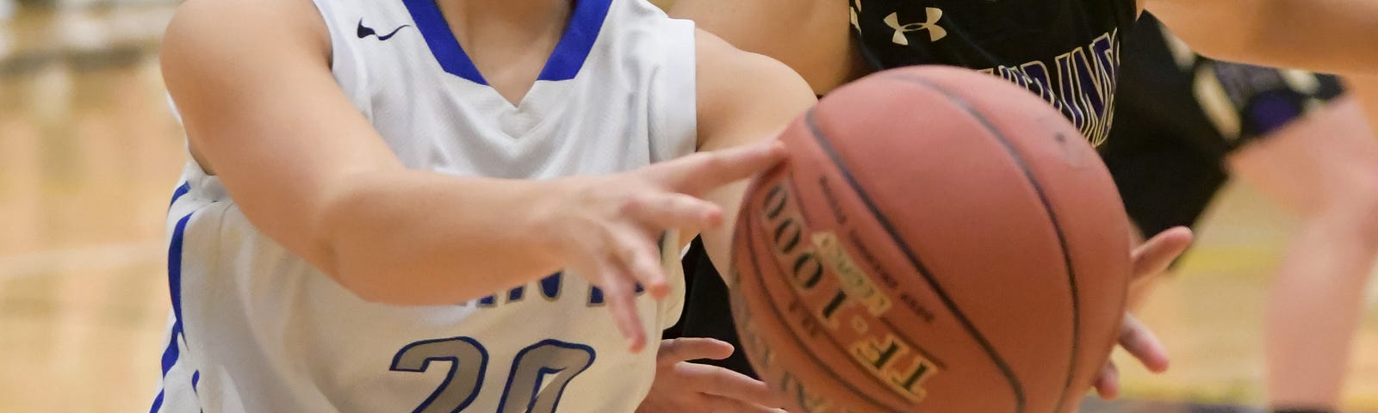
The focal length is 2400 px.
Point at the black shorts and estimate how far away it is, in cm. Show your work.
Location: (1192, 124)
Endpoints: (1113, 174), (1325, 75)
Size in pixels = sqrt((1325 - 1113)^2 + (174 - 75)^2) = 234 px
Physical size ≈ 22.0 cm
Depth = focal length * physical size / size in pixels = 2400 * 22.0 / 234 = 225.6 cm
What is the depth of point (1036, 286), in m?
1.089
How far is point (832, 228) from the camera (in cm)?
109.8
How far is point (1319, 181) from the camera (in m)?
2.247
